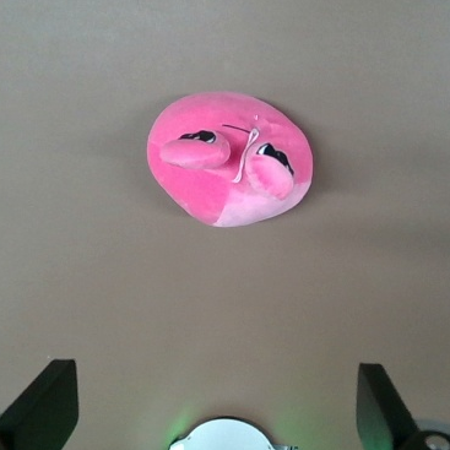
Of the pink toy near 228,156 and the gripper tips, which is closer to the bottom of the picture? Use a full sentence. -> The gripper tips are closer to the bottom edge than the pink toy near 228,156.
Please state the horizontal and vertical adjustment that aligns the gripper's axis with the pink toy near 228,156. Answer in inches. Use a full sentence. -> The in-plane displacement from the gripper axis to the pink toy near 228,156 amounts to 0.3 inches to the left and 3.6 inches up.
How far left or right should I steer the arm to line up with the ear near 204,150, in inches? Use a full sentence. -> Compared with the fingertips, the ear near 204,150 sits off to the side by 1.1 inches to the left.
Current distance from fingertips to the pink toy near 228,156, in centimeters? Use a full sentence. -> From the end effector fingertips to the pink toy near 228,156 it is 29.5 centimeters.
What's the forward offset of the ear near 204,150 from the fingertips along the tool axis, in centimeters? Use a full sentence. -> The fingertips would draw level with the ear near 204,150 after a forward move of 26.7 centimeters.
